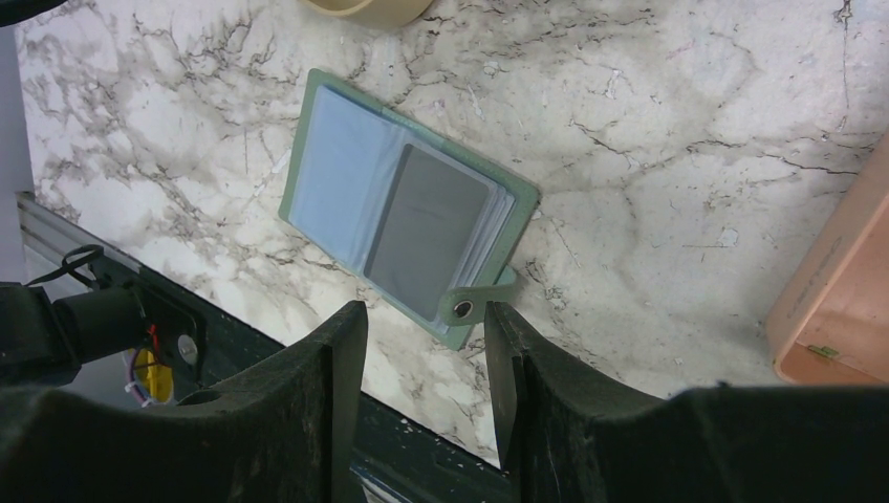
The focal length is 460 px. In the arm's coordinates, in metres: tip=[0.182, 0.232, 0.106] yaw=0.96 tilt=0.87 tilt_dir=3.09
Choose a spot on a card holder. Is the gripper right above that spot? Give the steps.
Card holder: pixel (406, 204)
Where the gripper would land: (533, 262)
Offset right in the picture ≈ -0.067 m
Offset up in the picture ≈ 0.028 m
Picture right, in the arm's axes = (cos(yaw), sin(yaw)) = (cos(0.96), sin(0.96)) = (0.574, 0.819)
Picture up, in the arm's axes = (-sin(yaw), cos(yaw)) = (-0.819, 0.574)
Move = offset right × picture right + offset up × picture up = -0.067 × (0.574, 0.819) + 0.028 × (-0.819, 0.574) = (-0.061, -0.039) m
New position = tip + move = (0.182, 0.232) + (-0.061, -0.039) = (0.121, 0.193) m
Distance to move = √((-0.061)² + (-0.039)²) = 0.072 m
Lined up (within 0.02 m)? 0.072 ≥ 0.02, so no
